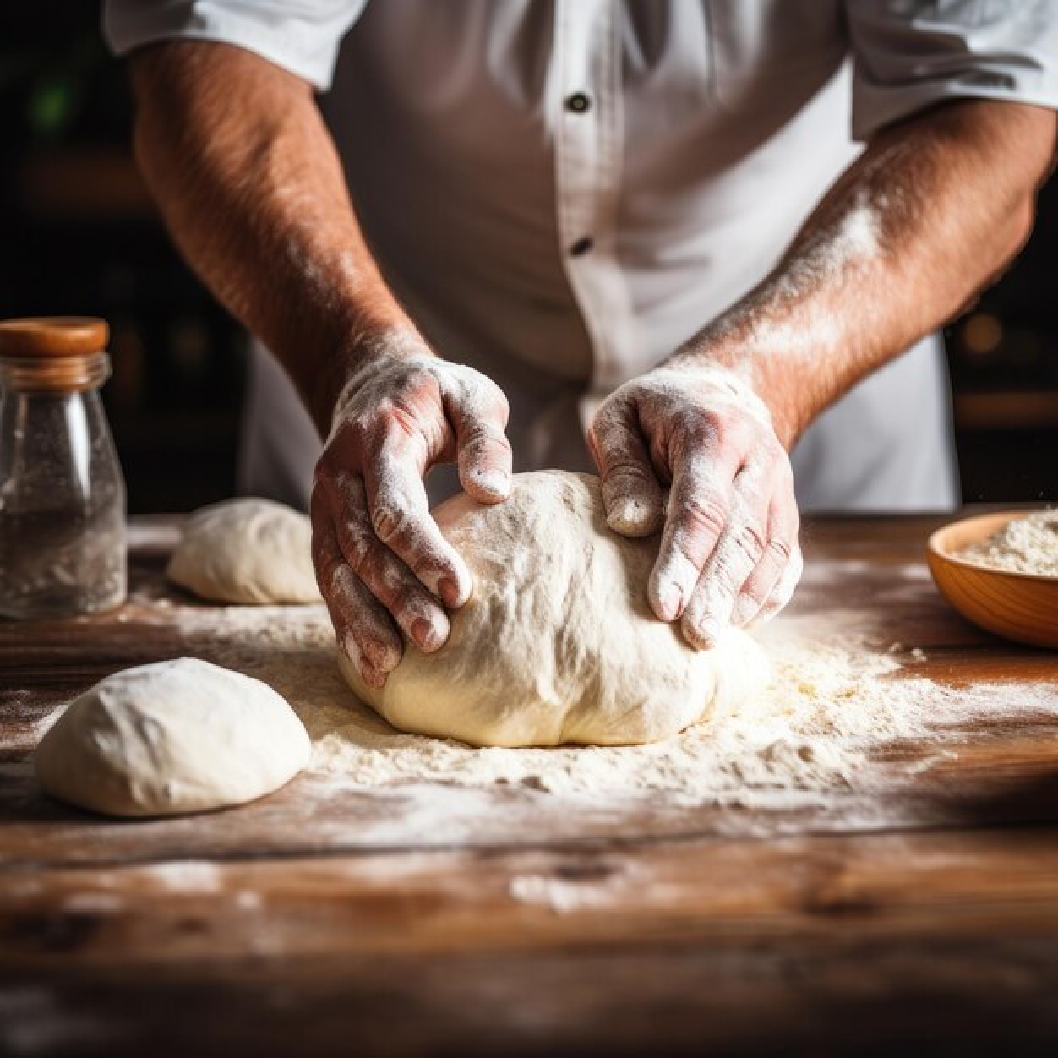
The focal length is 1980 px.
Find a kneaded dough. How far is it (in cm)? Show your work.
Location: (558, 632)
Endpoints: (338, 656), (764, 663)
Apparent size = sqrt((764 - 338)^2 + (663 - 656)^2) = 426 px
Physical size: about 24.0 cm
Depth = focal length * physical size / apparent size = 1980 * 24.0 / 426 = 111.5 cm
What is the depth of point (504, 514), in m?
1.156
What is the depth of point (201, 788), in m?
1.019
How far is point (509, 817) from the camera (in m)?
1.018
